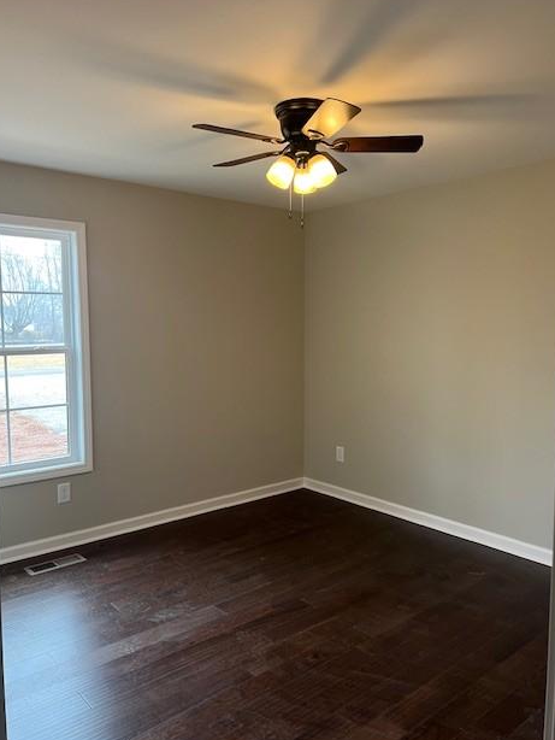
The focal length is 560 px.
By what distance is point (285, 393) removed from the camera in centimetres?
486

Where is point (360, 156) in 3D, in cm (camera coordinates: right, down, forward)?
(46, -119, 313)

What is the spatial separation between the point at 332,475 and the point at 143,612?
229 centimetres

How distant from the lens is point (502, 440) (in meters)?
3.63

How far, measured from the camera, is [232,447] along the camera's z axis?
4524 millimetres

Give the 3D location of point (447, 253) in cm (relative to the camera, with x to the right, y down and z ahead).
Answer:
(116, -79, 386)

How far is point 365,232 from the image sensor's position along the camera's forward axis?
4385 mm

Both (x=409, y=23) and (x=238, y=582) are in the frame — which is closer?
(x=409, y=23)

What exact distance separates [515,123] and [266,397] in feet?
9.06

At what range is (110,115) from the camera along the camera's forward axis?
8.29 ft

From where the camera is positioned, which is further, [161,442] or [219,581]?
[161,442]

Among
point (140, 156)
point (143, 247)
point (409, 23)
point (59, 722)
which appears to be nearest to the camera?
point (409, 23)

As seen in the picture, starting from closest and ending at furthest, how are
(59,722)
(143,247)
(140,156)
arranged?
(59,722) < (140,156) < (143,247)

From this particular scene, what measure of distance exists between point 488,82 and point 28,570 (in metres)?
3.45

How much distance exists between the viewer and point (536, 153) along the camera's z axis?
3.19m

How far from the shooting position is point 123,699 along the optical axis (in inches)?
86.7

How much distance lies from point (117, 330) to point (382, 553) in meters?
2.29

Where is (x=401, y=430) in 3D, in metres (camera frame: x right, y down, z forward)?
(0.93, 0.46, 4.23)

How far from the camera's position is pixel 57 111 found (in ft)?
8.19

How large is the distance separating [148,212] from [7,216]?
93 cm

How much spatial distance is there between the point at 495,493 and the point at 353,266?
78.5 inches

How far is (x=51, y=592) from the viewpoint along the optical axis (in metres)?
3.08

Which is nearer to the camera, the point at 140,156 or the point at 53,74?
the point at 53,74
